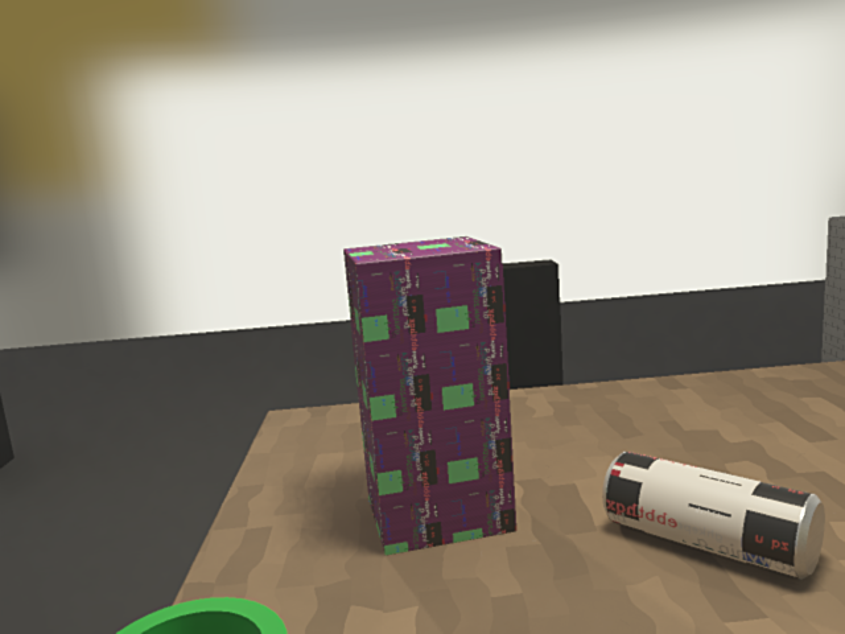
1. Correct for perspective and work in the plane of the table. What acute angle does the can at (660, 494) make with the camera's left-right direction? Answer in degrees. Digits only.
42
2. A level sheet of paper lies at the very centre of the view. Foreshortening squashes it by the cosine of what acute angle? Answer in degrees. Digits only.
77
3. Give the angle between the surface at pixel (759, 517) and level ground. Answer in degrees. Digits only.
52
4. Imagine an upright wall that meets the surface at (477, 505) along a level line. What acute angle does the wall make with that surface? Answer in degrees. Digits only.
0
